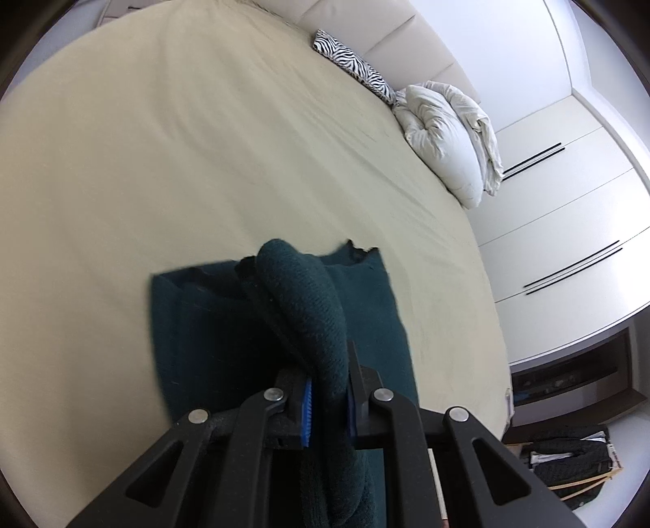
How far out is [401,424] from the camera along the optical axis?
0.06 m

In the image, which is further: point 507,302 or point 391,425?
point 507,302

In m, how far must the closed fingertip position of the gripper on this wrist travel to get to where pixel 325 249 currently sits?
0.17

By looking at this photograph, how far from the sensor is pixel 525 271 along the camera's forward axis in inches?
56.20

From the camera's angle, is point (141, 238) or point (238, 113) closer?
point (141, 238)

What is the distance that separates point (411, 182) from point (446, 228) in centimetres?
21.0

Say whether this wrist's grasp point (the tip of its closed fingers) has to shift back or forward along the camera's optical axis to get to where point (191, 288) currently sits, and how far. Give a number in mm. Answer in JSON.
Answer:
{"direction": "forward", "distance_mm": 26}

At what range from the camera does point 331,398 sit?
0.287 ft

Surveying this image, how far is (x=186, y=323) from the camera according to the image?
0.479 ft

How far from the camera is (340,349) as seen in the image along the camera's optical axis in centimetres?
9.4

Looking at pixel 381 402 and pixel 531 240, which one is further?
pixel 531 240

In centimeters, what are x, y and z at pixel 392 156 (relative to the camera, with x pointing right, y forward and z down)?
(20.1, 66.4, -37.0)

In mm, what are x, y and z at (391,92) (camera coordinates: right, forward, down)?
(370, 1065, -1044)

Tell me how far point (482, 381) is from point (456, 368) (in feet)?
0.77

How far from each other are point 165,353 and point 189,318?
3.0 centimetres

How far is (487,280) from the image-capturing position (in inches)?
44.03

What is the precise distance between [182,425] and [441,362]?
441 millimetres

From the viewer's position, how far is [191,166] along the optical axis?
195 mm

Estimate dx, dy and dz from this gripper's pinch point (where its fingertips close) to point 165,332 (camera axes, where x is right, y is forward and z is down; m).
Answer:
(-0.105, 0.007, 0.000)

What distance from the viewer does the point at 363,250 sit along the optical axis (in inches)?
12.82

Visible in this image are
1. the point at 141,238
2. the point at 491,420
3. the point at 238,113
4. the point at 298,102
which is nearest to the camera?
the point at 141,238

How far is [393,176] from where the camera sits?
579 mm

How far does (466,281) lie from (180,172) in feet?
2.69

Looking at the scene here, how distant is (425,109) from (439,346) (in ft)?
3.57

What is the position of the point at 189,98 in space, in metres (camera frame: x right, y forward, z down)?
(-0.168, 0.212, -0.224)

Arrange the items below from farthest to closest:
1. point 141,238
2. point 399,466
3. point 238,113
point 238,113
point 141,238
point 399,466

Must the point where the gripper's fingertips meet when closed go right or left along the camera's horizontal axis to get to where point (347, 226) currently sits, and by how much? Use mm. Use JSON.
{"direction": "right", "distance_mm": 31}
